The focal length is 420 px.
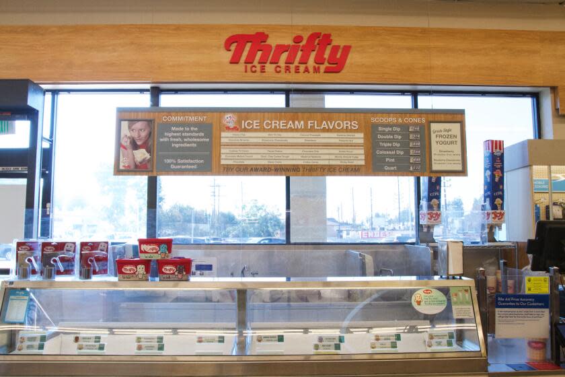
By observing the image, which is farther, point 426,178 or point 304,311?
point 426,178

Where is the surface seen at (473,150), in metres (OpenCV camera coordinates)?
(2.14, -0.43, 4.66)

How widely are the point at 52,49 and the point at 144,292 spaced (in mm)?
3067

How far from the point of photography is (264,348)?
215 centimetres

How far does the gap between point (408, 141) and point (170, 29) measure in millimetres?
2581

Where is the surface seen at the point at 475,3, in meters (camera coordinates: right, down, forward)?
(2.03, -1.95, 4.37)

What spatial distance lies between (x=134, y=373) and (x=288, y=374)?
0.76 meters

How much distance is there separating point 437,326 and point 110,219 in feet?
11.6

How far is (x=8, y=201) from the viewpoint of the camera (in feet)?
13.1

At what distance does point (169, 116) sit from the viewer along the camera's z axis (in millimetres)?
2975

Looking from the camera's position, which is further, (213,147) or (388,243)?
(388,243)

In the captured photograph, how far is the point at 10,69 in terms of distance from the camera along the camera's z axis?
13.4 ft

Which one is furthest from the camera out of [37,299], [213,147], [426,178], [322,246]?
[426,178]

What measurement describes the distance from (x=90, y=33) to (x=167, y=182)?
1640mm

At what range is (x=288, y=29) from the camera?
13.5 ft

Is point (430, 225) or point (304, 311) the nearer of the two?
point (304, 311)

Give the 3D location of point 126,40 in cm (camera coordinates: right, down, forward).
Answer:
(-152, -145, 406)

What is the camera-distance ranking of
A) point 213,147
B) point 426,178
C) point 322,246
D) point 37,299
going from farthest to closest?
point 426,178 → point 322,246 → point 213,147 → point 37,299

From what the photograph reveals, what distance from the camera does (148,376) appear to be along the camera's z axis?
2025 millimetres

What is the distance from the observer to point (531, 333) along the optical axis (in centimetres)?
246

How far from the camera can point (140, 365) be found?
2041mm

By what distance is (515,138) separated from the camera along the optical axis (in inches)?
185

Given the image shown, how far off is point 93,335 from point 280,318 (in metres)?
0.99
